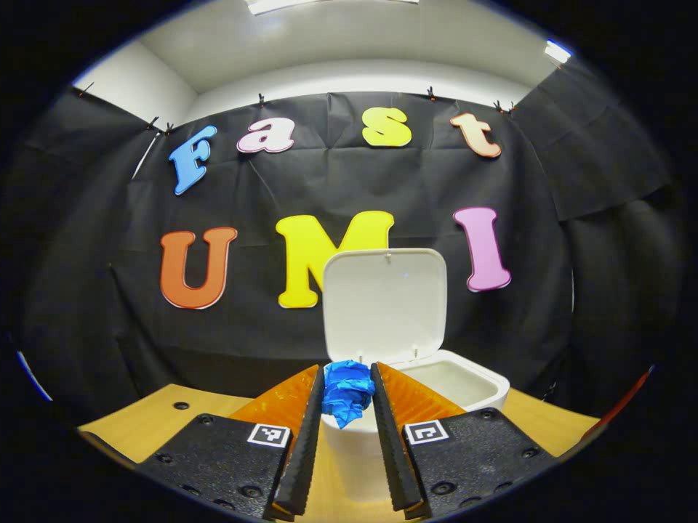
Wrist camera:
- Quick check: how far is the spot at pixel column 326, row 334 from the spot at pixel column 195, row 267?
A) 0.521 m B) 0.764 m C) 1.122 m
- A) 0.521 m
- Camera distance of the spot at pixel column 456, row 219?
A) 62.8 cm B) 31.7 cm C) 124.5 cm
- A) 62.8 cm
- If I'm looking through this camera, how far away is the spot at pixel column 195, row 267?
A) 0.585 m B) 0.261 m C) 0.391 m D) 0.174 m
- A) 0.585 m
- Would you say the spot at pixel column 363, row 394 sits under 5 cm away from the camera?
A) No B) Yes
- A) No
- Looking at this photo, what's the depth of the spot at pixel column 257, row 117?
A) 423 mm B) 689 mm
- B) 689 mm
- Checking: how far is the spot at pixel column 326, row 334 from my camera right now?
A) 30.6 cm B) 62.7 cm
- A) 30.6 cm
